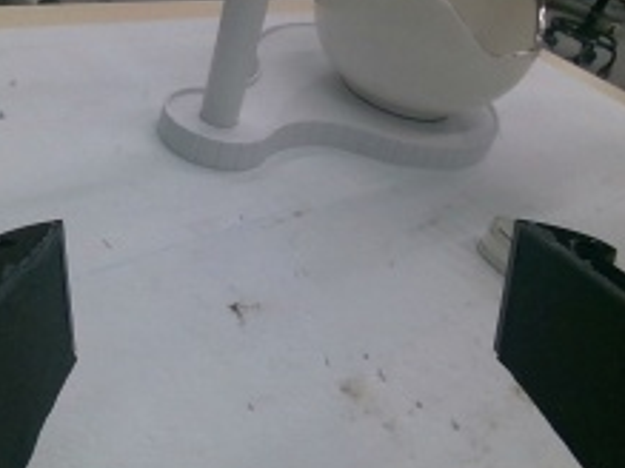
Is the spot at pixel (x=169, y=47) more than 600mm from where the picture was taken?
Nope.
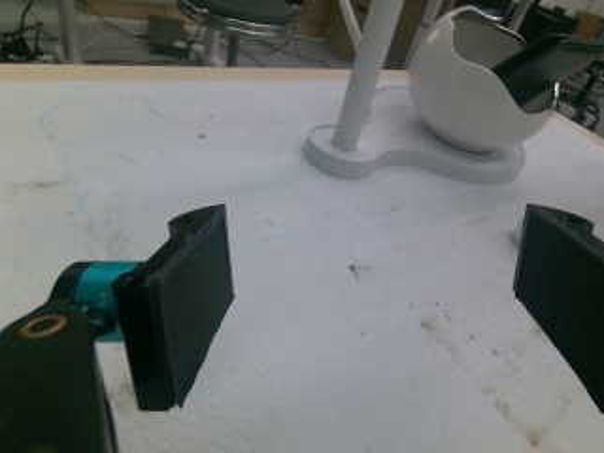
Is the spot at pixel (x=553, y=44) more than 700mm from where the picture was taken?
Nope.
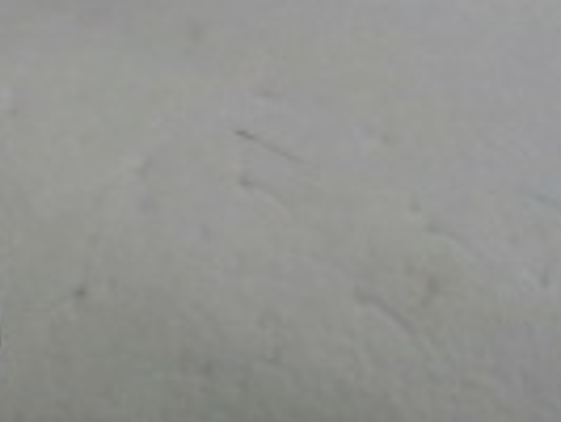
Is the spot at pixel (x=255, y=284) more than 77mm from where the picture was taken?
Yep.
